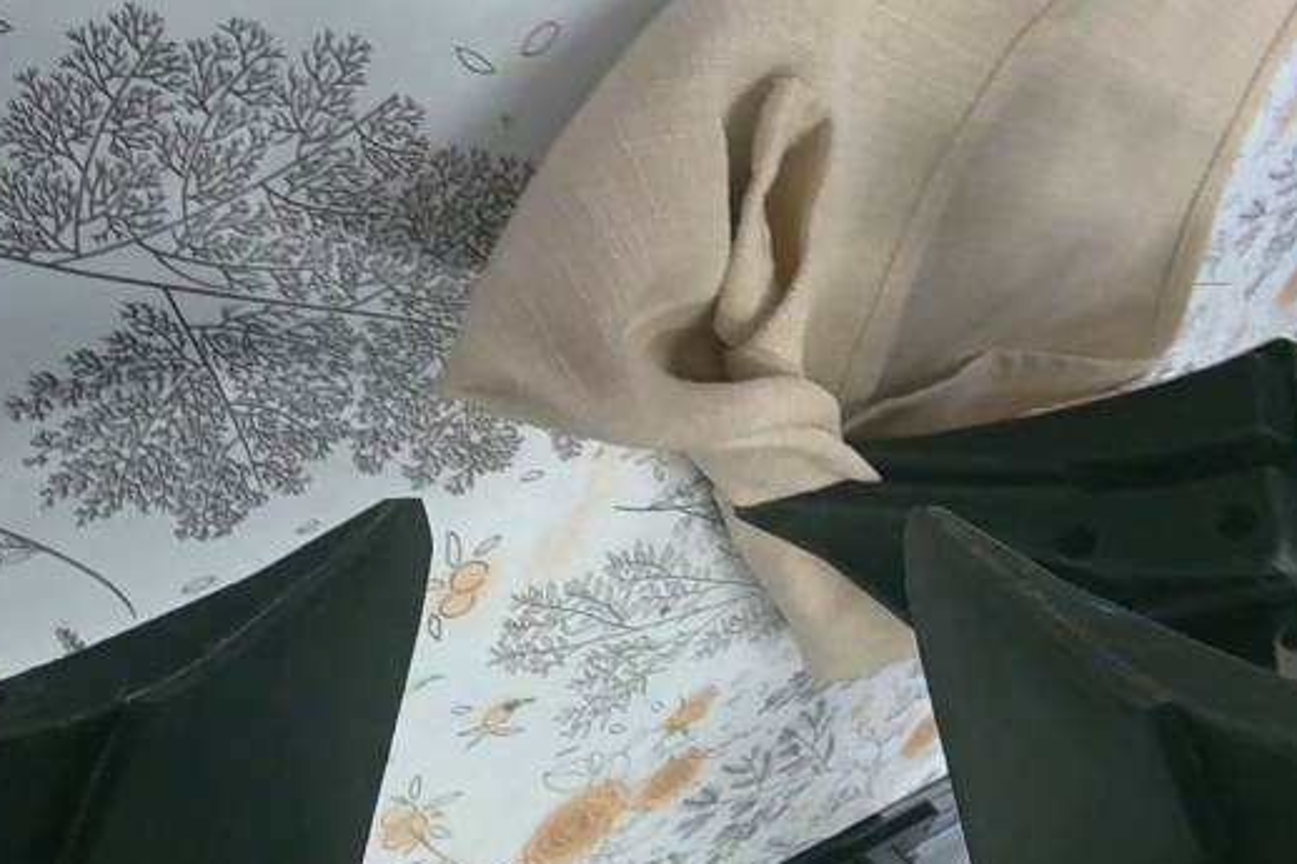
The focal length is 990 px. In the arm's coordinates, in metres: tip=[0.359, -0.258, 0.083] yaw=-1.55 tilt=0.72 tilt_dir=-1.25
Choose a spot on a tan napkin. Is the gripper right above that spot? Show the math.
Tan napkin: pixel (895, 184)
Spot straight below the gripper: (528, 406)
Gap right in the picture: about 0.113 m
Gap up in the picture: about 0.002 m
Picture right, in the arm's axes = (cos(yaw), sin(yaw)) = (cos(-1.55), sin(-1.55)) = (0.021, -1.000)
Picture up, in the arm's axes = (-sin(yaw), cos(yaw)) = (1.000, 0.021)
Move = gap right * picture right + gap up * picture up = 0.113 * (0.021, -1.000) + 0.002 * (1.000, 0.021) = (0.004, -0.113) m
New position = tip + move = (0.359, -0.258) + (0.004, -0.113) = (0.363, -0.371) m
Length of the move = sqrt(0.004^2 + (-0.113)^2) = 0.113 m
Lined up (within 0.02 m)? 0.113 >= 0.02, so no
